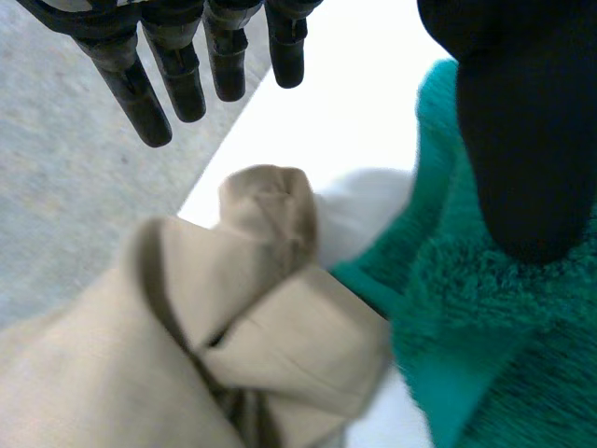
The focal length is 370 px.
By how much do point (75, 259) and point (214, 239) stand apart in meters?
0.438

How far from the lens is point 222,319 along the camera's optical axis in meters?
0.133

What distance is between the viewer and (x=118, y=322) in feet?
0.375

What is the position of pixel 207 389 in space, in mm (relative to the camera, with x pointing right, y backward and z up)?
(-31, -123, -55)

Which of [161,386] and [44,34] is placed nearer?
[161,386]

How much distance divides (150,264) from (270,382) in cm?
6.5

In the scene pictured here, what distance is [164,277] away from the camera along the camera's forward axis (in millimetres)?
144

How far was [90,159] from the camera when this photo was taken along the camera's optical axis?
48.6cm

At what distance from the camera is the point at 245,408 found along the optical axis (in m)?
0.144

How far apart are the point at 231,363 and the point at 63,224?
46.2 cm

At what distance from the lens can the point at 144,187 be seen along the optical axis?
52.6 centimetres

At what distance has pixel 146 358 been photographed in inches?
4.30

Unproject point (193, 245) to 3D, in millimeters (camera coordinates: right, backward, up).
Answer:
(-46, -159, -8)

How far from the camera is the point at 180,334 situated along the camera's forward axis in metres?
0.126

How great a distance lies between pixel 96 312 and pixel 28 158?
432mm

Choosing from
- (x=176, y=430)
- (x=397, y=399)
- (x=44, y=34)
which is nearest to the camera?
(x=176, y=430)

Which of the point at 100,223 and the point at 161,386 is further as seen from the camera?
the point at 100,223

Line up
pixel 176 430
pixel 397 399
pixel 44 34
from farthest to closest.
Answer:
pixel 44 34 → pixel 397 399 → pixel 176 430

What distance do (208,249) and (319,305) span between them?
58mm

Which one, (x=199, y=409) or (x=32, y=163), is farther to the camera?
(x=32, y=163)

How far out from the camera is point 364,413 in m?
0.149

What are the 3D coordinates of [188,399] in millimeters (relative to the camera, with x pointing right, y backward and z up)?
(-34, -111, -53)

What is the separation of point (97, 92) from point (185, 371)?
479 mm
